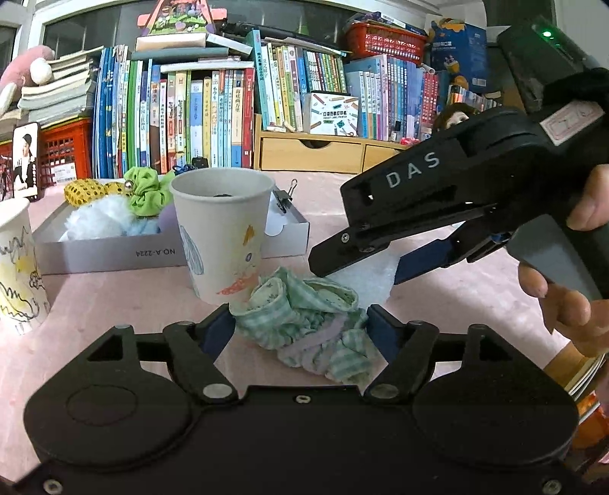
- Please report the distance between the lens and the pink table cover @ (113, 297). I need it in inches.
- 7.4in
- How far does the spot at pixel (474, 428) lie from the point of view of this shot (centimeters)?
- 4.1cm
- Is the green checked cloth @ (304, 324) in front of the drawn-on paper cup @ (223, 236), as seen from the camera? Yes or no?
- yes
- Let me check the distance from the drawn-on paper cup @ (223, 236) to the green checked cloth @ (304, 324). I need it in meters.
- 0.077m
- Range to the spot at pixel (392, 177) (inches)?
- 3.9in
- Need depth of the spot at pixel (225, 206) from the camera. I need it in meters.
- 0.161m
